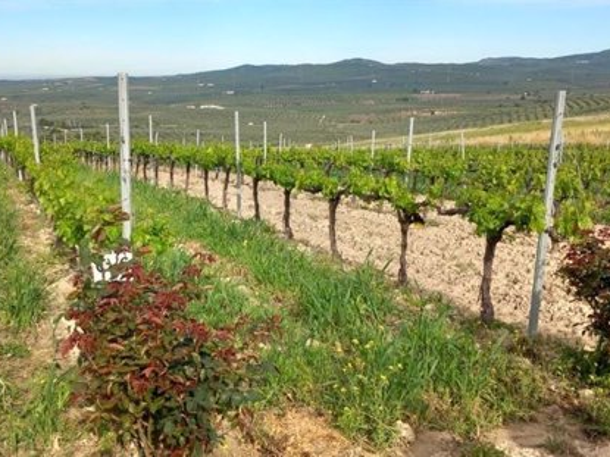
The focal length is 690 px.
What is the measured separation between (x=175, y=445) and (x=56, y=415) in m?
1.53

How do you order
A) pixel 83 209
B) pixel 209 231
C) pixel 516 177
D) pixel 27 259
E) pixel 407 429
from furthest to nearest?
1. pixel 516 177
2. pixel 209 231
3. pixel 27 259
4. pixel 83 209
5. pixel 407 429

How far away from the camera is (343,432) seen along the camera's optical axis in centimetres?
477

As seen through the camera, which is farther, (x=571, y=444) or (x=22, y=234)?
(x=22, y=234)

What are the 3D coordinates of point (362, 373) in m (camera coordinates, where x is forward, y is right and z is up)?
(5.32, 0.43, -1.11)

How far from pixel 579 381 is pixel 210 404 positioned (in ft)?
12.1

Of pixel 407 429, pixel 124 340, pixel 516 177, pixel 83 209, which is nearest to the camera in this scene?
pixel 124 340

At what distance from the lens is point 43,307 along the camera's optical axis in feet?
22.7

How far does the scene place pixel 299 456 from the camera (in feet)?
14.7

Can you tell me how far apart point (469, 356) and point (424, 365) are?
51 cm

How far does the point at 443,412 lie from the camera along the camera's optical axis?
201 inches

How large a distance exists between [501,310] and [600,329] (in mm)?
2679

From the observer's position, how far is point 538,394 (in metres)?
5.52

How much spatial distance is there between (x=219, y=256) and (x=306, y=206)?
9239mm

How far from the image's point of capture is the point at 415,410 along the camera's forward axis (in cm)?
506

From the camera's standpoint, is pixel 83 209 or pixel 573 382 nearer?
pixel 573 382

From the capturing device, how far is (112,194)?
8758 mm

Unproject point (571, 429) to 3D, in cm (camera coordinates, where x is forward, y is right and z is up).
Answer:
(511, 191, -145)

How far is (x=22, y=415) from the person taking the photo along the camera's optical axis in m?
4.64

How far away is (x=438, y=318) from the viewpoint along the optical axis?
247 inches

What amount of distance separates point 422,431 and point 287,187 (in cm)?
873

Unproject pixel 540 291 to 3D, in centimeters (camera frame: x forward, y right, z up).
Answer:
(686, 227, -61)

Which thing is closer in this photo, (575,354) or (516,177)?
(575,354)
